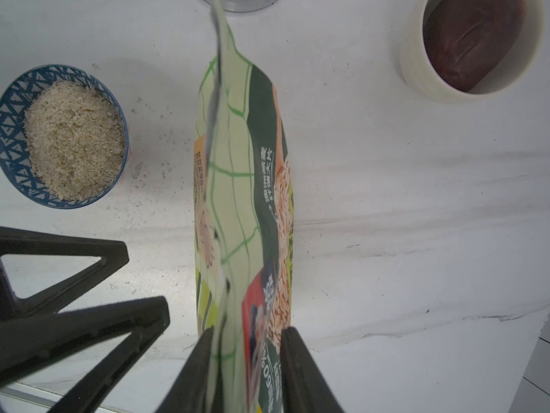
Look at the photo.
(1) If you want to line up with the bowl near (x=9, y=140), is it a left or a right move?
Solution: To center on the bowl near (x=9, y=140), the arm must translate left.
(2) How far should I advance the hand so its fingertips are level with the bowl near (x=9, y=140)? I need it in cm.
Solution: For the fingertips to be even with the bowl near (x=9, y=140), the arm must advance 15.0 cm.
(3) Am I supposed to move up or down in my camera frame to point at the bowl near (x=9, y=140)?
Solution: For pointing at the bowl near (x=9, y=140), the required shift in the wrist image is up.
